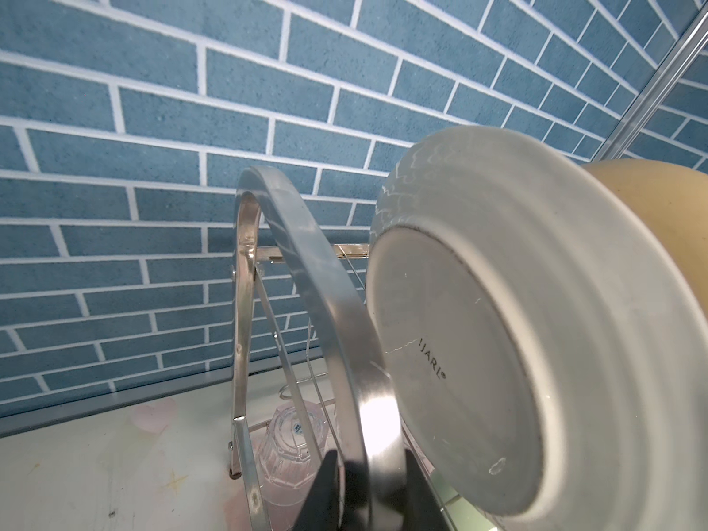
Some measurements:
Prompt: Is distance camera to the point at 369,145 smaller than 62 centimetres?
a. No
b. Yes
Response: b

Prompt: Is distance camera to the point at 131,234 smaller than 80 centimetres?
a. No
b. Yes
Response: b

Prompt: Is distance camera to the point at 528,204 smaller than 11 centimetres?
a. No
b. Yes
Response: b

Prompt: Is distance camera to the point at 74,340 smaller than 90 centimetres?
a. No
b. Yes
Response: b

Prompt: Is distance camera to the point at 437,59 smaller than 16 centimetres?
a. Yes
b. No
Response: b

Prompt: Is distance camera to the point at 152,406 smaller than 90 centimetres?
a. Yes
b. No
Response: a

